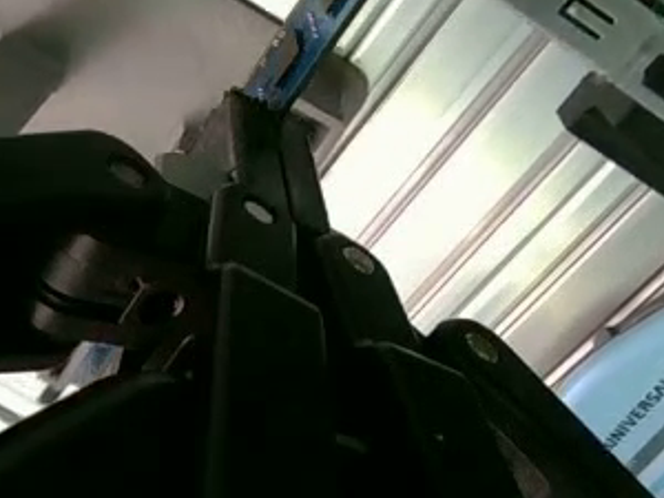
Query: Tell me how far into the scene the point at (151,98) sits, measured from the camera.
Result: The range from the camera to the point at (151,98) is 14.6 inches.
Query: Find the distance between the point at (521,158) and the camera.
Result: From the lens, the point at (521,158) is about 15.5 inches away.
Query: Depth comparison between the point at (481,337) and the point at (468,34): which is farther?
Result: Of the pair the point at (481,337) and the point at (468,34), the one farther out is the point at (468,34).
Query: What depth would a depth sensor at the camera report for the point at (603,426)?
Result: The depth of the point at (603,426) is 16.6 inches.
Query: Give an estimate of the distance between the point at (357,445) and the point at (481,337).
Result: The Euclidean distance from the point at (357,445) to the point at (481,337) measures 1.5 inches.
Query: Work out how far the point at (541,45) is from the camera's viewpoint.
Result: The point at (541,45) appears at a camera distance of 14.5 inches.
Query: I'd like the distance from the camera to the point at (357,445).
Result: In this image, the depth of the point at (357,445) is roughly 3.8 inches.
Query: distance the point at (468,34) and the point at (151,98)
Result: The direct distance between the point at (468,34) and the point at (151,98) works out to 5.3 inches.
